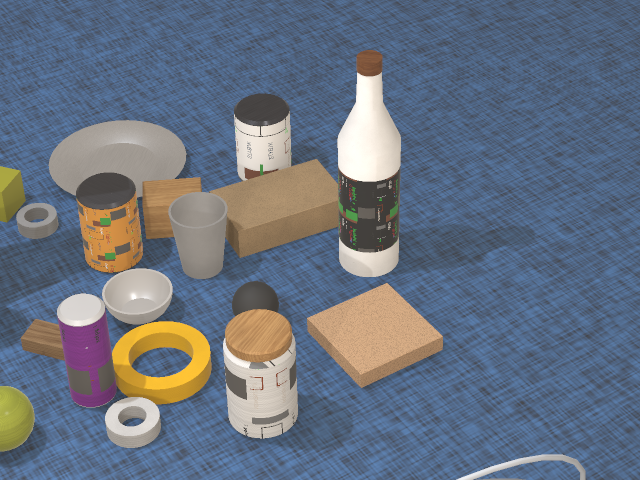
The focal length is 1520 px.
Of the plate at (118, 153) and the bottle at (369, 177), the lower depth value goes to the bottle.
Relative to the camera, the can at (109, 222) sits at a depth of 1.87 metres.
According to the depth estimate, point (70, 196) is 2.05 metres from the camera.
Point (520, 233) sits 1.97 metres from the camera.
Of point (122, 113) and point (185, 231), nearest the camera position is point (185, 231).
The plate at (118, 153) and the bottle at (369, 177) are 0.46 metres apart.
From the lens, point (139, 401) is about 1.72 metres away.
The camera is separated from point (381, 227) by 1.86 metres.
